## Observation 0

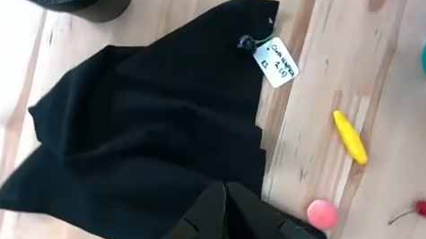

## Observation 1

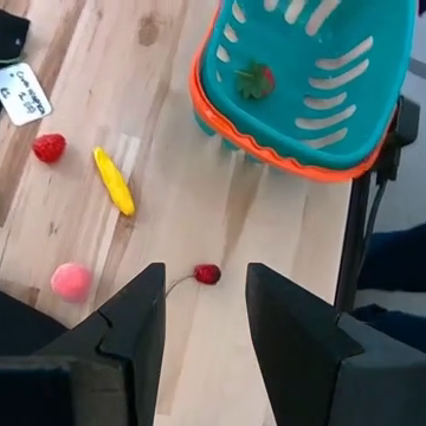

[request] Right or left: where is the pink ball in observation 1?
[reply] Left.
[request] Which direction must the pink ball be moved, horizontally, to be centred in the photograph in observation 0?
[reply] Left.
